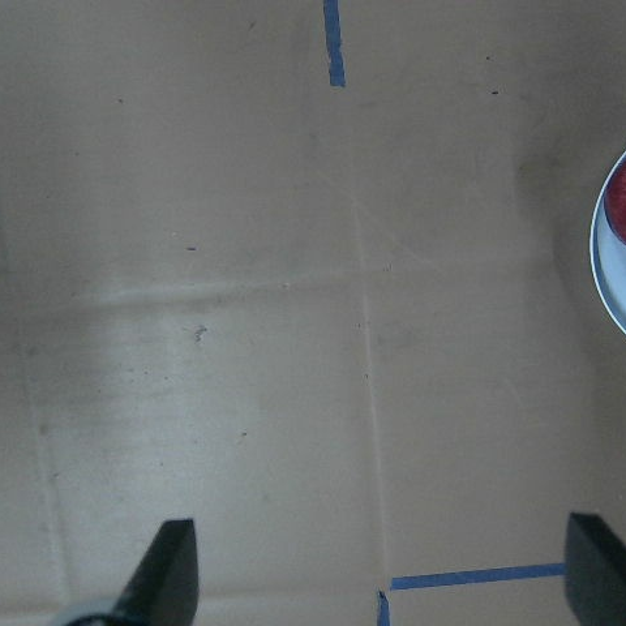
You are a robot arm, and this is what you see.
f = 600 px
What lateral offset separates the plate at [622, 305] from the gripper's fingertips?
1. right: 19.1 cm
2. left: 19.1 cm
1
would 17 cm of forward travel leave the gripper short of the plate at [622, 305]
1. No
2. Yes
2
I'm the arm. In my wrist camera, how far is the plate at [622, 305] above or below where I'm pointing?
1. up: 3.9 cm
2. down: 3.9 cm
1
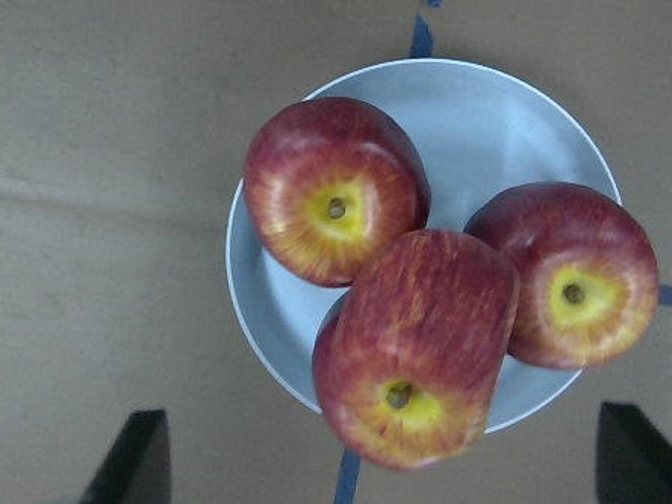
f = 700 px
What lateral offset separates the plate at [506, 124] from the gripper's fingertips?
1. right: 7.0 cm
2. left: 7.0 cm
1
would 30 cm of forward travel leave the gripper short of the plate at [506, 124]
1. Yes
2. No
2
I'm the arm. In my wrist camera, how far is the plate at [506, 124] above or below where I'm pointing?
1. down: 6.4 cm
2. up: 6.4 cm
2
